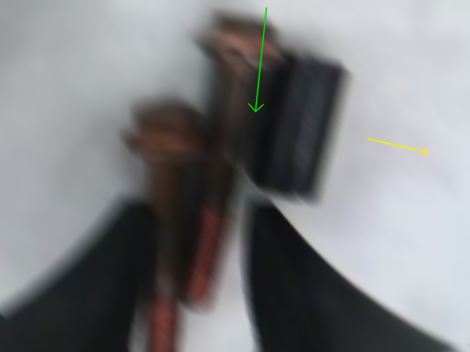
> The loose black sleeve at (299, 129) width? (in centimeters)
about 1.6cm
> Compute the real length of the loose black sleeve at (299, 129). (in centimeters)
about 3.2cm
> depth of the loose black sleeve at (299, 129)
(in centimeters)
about 10.5cm
